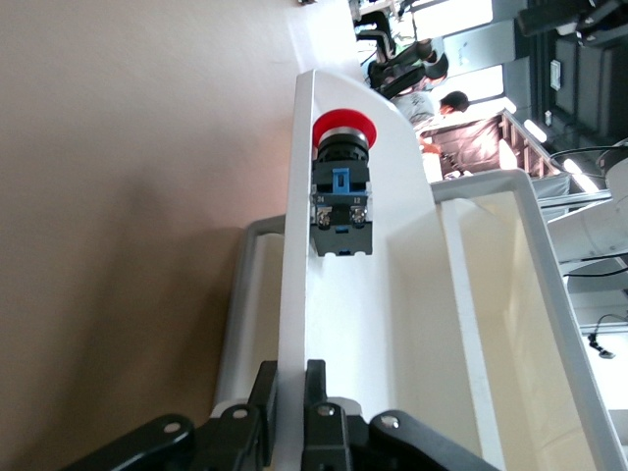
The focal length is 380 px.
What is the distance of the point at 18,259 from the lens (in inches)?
7.77

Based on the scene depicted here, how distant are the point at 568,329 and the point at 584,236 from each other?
48.1cm

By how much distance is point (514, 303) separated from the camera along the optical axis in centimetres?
45.2

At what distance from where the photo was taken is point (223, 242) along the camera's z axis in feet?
1.250

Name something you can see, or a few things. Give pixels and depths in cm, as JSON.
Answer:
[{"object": "thin white wall", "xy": [295, 285], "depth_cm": 17.0}, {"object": "button", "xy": [342, 181], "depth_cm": 21.2}]

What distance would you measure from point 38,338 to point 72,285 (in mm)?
34

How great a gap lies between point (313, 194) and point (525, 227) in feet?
0.733

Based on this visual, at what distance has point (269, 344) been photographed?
365mm

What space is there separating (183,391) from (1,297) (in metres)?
0.152

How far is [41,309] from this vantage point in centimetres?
20.5

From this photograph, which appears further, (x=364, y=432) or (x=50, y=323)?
(x=50, y=323)

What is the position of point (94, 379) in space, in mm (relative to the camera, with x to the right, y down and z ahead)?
(-135, 85, 229)

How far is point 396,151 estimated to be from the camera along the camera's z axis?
329 millimetres

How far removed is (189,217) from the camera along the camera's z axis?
1.106ft

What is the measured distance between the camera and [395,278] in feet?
1.143

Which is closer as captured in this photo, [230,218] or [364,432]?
[364,432]

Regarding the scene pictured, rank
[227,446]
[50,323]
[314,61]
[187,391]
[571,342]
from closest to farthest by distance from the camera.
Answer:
[227,446] → [50,323] → [571,342] → [187,391] → [314,61]

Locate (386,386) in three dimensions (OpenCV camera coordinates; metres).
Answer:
(0.051, 0.108, 0.280)
